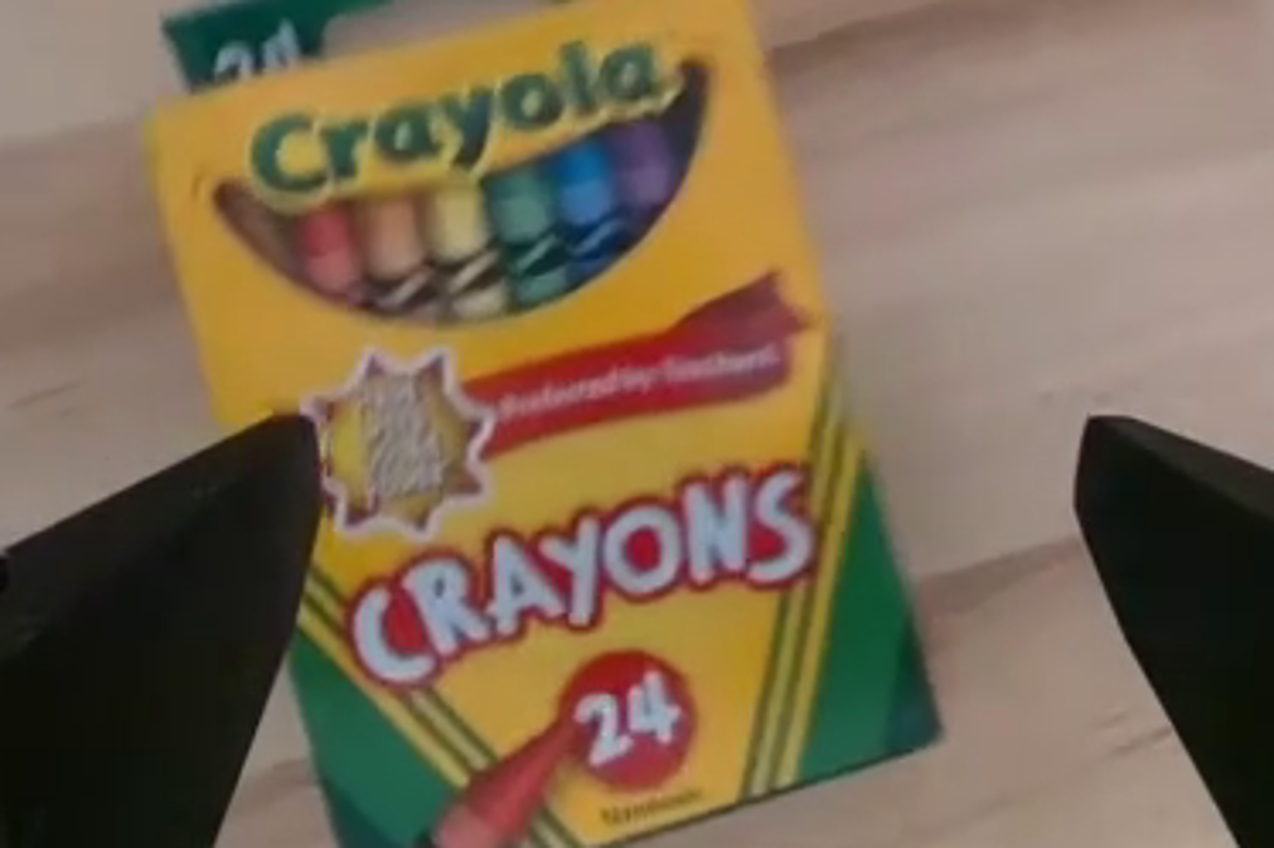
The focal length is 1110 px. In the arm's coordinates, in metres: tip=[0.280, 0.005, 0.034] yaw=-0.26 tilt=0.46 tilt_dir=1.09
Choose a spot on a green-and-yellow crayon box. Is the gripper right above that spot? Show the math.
Green-and-yellow crayon box: pixel (529, 372)
Going straight down, the gripper lands at: (687, 466)
Gap right in the picture ~ -0.017 m
Gap up in the picture ~ 0.011 m
Picture right, in the arm's axes = (cos(yaw), sin(yaw)) = (cos(-0.26), sin(-0.26)) = (0.966, -0.257)
Picture up, in the arm's axes = (-sin(yaw), cos(yaw)) = (0.257, 0.966)
Move = gap right * picture right + gap up * picture up = -0.017 * (0.966, -0.257) + 0.011 * (0.257, 0.966) = (-0.014, 0.015) m
Target = tip + move = (0.280, 0.005) + (-0.014, 0.015) = (0.266, 0.020) m
Distance to move = sqrt((-0.014)**2 + 0.015**2) = 0.021 m
Lined up (within 0.02 m)? 0.021 >= 0.02, so no
